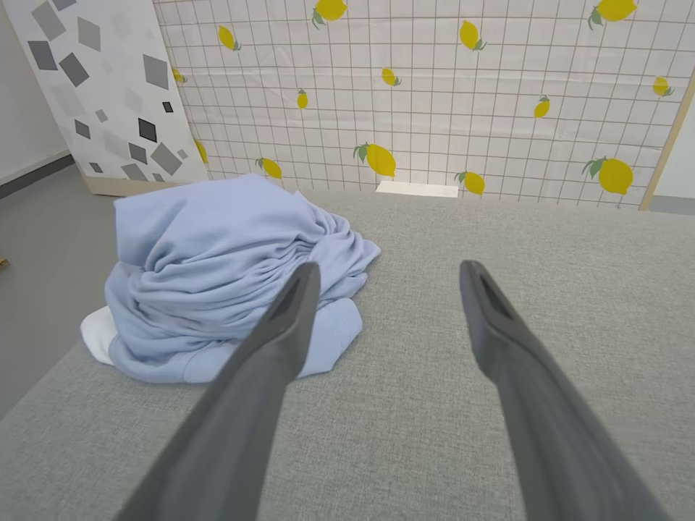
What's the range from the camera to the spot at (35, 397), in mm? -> 281 millimetres.
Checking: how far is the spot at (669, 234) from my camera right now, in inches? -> 13.4 inches.
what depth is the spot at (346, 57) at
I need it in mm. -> 825 millimetres.
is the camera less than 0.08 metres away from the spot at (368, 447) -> No.
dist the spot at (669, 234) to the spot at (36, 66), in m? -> 1.593 metres.
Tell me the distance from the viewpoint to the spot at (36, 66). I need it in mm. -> 1080 millimetres.
